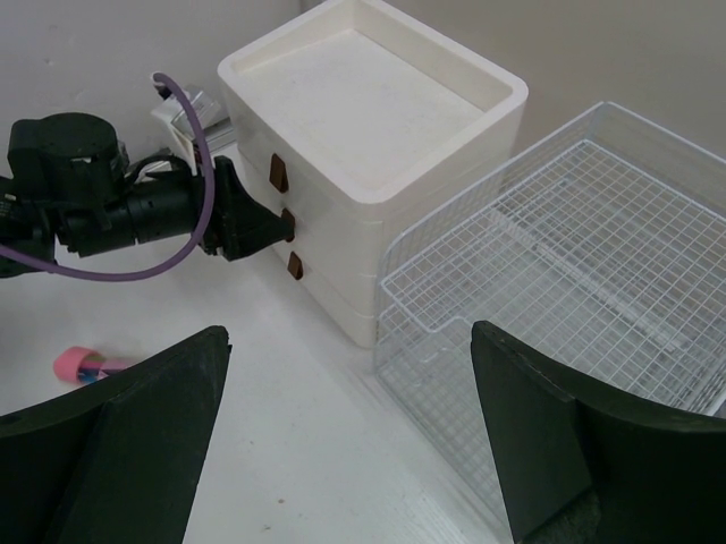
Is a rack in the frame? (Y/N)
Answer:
Y
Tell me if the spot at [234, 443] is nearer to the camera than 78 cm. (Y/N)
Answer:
Y
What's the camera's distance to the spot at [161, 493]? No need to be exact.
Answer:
10 cm
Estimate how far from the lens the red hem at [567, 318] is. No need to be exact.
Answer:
not in frame
